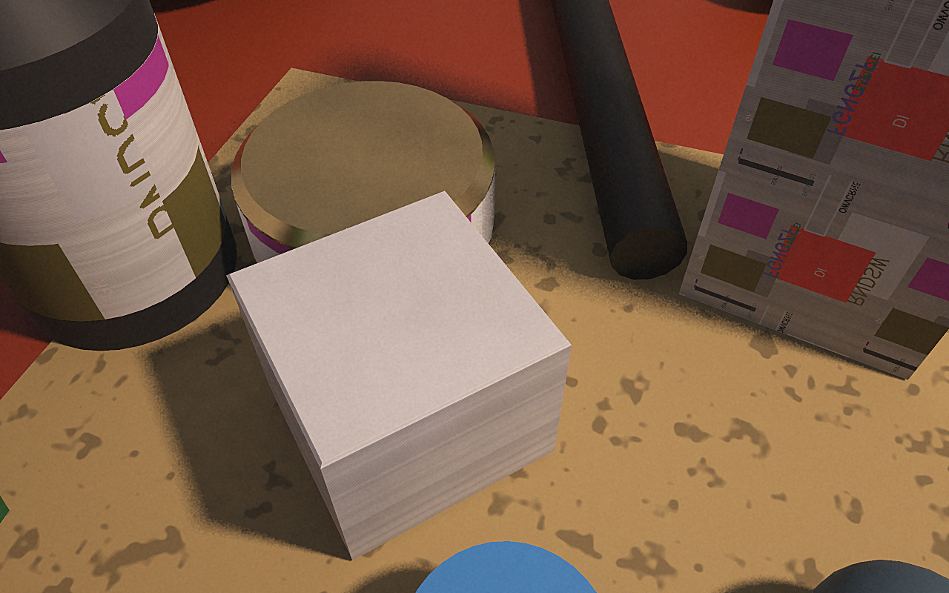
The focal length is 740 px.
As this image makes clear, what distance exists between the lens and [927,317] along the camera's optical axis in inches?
7.99

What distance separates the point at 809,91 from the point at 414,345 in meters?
0.111

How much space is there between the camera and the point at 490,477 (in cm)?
19.6

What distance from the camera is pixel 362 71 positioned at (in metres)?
0.330

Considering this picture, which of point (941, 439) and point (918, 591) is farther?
point (941, 439)

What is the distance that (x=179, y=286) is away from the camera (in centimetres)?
22.5

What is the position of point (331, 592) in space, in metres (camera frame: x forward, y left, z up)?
(0.183, 0.035, -0.073)

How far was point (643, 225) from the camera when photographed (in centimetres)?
22.9

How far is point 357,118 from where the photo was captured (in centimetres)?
24.8

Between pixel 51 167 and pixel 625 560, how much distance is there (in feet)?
0.561

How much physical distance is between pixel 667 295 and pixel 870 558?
9.5 cm

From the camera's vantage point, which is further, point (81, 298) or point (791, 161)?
point (81, 298)

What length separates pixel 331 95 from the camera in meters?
0.257

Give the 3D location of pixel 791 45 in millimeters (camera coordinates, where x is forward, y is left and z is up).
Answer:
(170, -73, 58)

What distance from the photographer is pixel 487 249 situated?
0.612 feet

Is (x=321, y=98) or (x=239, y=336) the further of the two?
(x=321, y=98)

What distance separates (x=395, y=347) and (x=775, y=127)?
110mm

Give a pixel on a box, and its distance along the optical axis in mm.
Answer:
(405, 365), 164 mm
